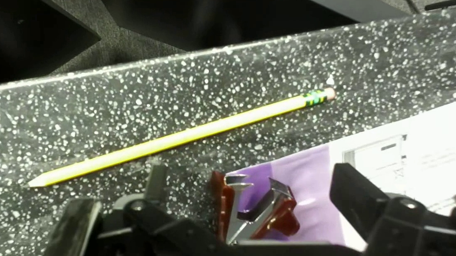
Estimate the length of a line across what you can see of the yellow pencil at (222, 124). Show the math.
Real size ≈ 19.1 cm
Edge pixels: (28, 184), (334, 91)
Apparent size = sqrt((334 - 28)^2 + (184 - 91)^2) = 320 px
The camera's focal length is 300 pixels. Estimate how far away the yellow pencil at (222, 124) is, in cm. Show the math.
Depth = focal length * real size / apparent size = 300 * 19.1 / 320 = 17.9 cm
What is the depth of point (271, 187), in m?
0.19
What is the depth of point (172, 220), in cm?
9.6
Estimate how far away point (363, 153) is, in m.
0.21
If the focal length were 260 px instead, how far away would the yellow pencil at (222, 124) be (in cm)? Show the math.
Depth = focal length * real size / apparent size = 260 * 19.1 / 320 = 15.5 cm
